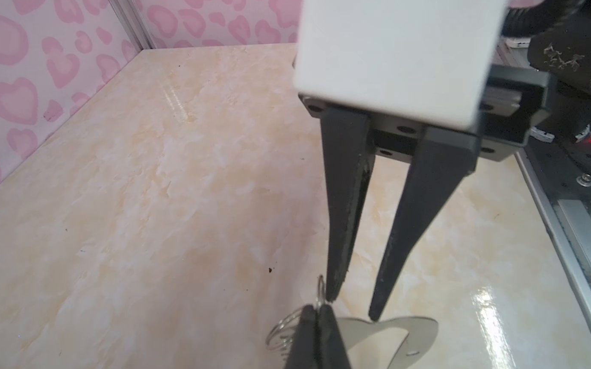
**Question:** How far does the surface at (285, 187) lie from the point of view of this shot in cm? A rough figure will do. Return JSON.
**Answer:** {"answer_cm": 36}

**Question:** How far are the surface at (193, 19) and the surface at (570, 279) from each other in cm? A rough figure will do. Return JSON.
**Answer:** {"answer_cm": 77}

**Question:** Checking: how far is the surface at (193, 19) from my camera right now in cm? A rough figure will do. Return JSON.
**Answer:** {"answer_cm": 66}

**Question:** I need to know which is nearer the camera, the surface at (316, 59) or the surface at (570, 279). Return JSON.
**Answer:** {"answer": "surface at (316, 59)"}

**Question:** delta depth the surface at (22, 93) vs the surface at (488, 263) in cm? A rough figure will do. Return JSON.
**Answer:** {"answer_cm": 24}

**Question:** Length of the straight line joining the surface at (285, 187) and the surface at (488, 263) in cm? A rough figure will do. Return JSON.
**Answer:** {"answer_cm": 22}

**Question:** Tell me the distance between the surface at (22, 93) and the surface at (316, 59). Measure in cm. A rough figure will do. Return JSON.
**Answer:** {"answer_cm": 65}

